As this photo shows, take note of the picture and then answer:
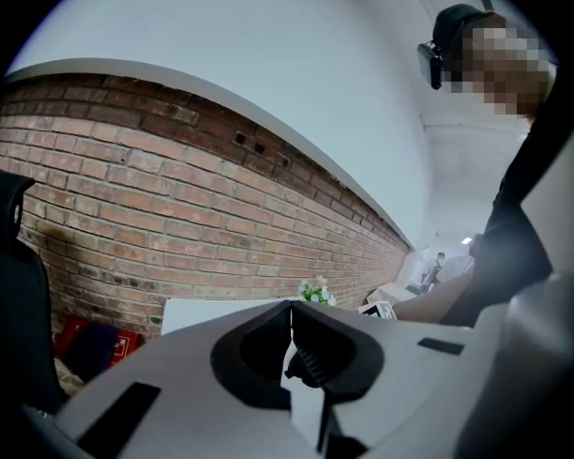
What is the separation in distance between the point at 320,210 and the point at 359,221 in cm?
41.4

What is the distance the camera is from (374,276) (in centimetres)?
145.2

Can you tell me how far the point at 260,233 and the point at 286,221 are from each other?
0.425ft

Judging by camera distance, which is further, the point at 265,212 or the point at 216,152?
the point at 265,212

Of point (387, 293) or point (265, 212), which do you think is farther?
point (387, 293)

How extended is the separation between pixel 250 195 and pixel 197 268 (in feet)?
1.115

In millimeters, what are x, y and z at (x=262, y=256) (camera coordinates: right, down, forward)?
(-108, 118, 600)

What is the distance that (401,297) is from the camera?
1.326 m

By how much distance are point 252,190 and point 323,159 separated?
0.295 meters

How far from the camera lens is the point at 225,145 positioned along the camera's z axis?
0.413m

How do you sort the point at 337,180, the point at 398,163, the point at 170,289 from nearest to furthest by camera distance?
the point at 170,289 → the point at 337,180 → the point at 398,163

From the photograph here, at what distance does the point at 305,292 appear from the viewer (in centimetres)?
63.1

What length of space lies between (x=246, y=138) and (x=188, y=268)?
512 mm

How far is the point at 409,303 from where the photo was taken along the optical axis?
0.304 meters

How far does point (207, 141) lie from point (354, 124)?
0.587 metres

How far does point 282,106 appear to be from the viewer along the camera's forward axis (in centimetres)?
33.7

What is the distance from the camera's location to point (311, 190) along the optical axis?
2.136ft

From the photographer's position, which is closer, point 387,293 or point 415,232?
point 387,293

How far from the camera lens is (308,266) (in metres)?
0.772

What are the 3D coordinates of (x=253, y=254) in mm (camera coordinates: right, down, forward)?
(-139, 106, 575)

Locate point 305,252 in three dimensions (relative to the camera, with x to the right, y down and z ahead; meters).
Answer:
(0.096, 0.124, 0.733)

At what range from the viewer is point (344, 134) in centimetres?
48.5

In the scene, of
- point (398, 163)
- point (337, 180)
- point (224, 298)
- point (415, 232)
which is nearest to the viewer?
point (224, 298)
